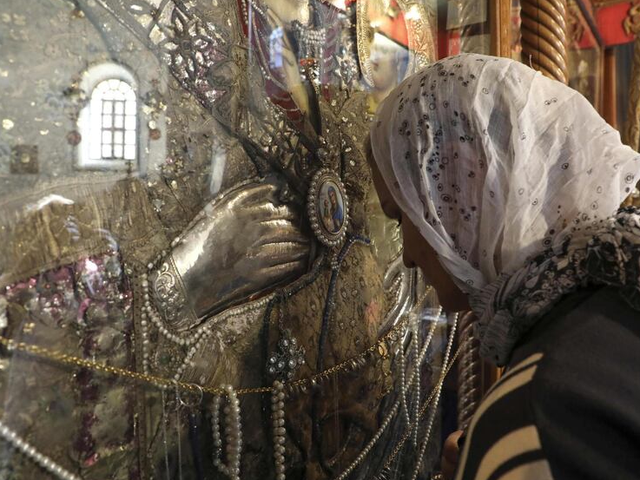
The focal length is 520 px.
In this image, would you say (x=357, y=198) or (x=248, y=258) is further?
(x=357, y=198)

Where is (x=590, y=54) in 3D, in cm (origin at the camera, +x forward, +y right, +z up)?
(304, 159, 109)

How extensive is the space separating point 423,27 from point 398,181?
644 millimetres

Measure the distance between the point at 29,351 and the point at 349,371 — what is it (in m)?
0.61

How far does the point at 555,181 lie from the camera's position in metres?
0.63

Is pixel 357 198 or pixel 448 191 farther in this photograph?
pixel 357 198

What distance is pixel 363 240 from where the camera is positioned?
1.07 meters

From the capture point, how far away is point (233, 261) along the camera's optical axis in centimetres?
76

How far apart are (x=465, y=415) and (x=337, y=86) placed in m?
0.94

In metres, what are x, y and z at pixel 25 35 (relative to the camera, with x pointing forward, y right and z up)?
(0.53, -0.30, 0.21)

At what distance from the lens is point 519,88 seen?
657 millimetres

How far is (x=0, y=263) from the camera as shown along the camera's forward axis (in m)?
0.51

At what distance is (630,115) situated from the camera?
294 centimetres

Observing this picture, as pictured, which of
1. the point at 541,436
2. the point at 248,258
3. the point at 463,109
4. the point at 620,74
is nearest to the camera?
the point at 541,436

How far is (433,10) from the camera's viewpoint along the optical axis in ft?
4.16

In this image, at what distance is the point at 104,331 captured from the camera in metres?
0.60

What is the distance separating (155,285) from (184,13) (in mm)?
351

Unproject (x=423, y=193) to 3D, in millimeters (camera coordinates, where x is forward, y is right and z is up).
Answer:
(711, 141, 64)

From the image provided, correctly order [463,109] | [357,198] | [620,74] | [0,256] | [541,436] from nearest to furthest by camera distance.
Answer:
[541,436] < [0,256] < [463,109] < [357,198] < [620,74]

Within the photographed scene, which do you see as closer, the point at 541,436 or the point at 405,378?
the point at 541,436

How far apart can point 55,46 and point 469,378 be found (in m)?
1.25

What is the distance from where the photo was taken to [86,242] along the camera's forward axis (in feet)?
1.90

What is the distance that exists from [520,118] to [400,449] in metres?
0.84
